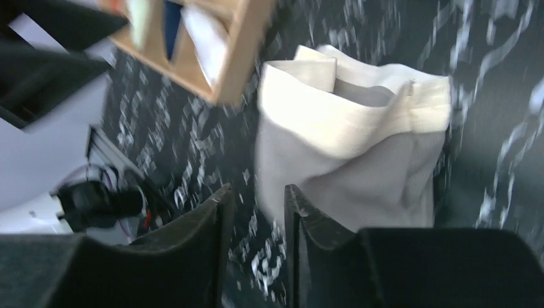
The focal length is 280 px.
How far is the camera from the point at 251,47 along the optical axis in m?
0.38

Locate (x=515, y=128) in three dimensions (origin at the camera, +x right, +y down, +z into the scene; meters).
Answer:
(0.198, -0.023, 0.224)

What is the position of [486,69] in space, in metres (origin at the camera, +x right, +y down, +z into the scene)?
(0.182, -0.074, 0.234)

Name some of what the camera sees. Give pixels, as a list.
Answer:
- beige-grey underwear (359, 147)

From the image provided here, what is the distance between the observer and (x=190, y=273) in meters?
0.07

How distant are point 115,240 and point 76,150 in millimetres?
266

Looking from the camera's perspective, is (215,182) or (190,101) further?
(190,101)

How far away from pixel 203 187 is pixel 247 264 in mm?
144

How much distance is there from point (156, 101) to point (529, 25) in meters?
0.54

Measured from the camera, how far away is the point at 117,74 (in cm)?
65.0

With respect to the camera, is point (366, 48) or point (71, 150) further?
point (71, 150)

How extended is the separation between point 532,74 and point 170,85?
1.636 ft

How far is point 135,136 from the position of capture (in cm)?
60.2

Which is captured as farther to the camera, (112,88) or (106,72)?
(112,88)

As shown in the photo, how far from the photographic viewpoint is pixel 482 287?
0.03 m

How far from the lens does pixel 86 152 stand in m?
0.75

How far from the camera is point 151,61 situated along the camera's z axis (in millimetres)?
469

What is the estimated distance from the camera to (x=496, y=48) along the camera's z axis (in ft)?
0.76
